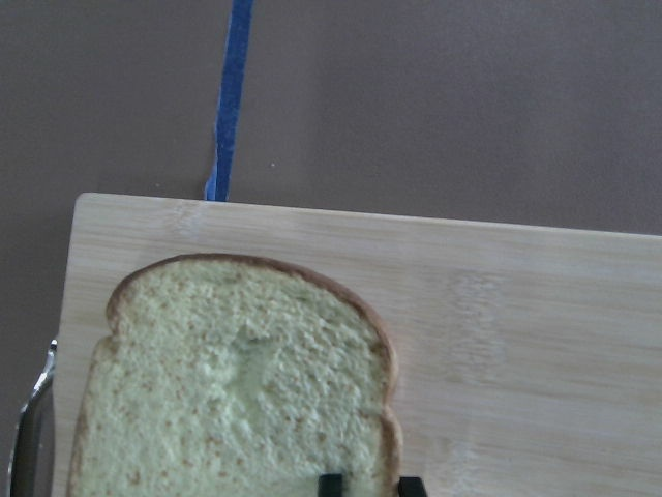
[request] What distance is the point at (277, 475) from the camera at? (Unit: centimeters)
[reply] ~15.0cm
[request] What depth would a depth sensor at the camera report for the point at (259, 168)? (Unit: centimeters)
[reply] ~20.0cm
[request] Hey, which is nearer the camera, the point at (510, 283) or the point at (401, 199)?
[reply] the point at (510, 283)
[request] Is the separation between the point at (109, 292) and the camera under 9cm? (yes/no)
[reply] no
